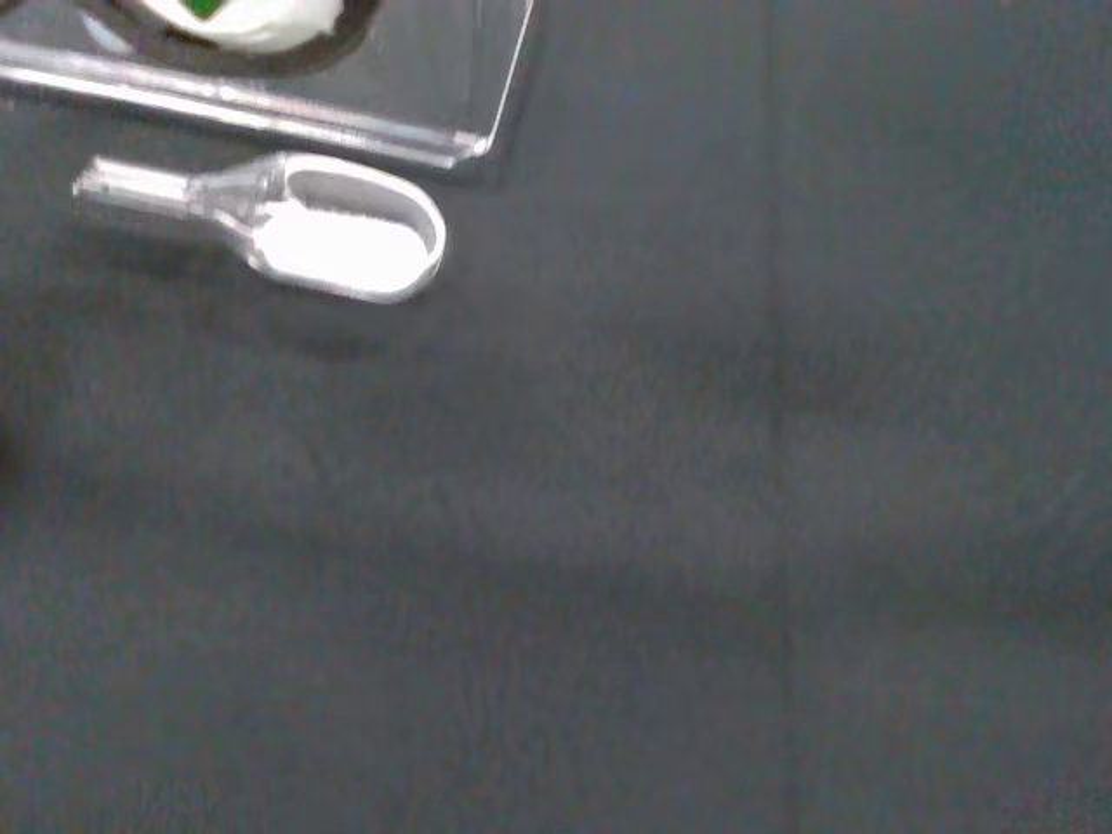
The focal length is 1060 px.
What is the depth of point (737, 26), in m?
0.39
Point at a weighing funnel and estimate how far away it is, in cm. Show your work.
Position in the image: (332, 235)
Edges: (87, 166), (444, 252)
Size in pixels = sqrt((444 - 87)^2 + (252 - 166)^2) = 367 px
Real size ≈ 10.8 cm
Depth = focal length * real size / size in pixels = 1060 * 10.8 / 367 = 31.2 cm
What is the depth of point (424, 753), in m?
0.24
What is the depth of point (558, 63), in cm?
36.5
